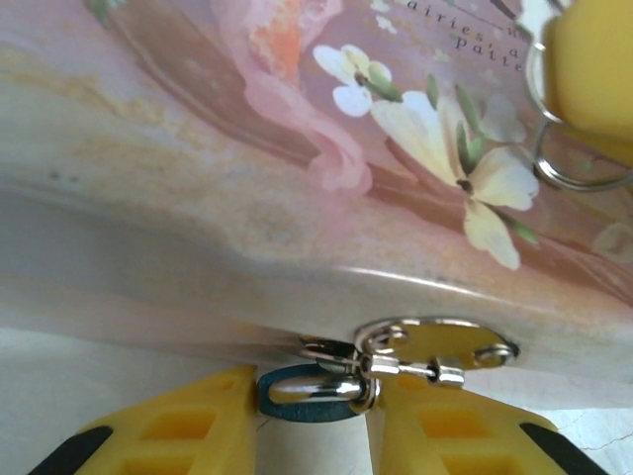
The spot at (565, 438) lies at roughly 6.0 cm from the camera.
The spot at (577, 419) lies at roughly 14.8 cm from the camera.
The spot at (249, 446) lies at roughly 7.7 cm from the camera.
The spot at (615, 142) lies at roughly 4.6 cm from the camera.
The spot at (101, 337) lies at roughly 9.9 cm from the camera.
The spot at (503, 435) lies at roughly 6.0 cm from the camera.
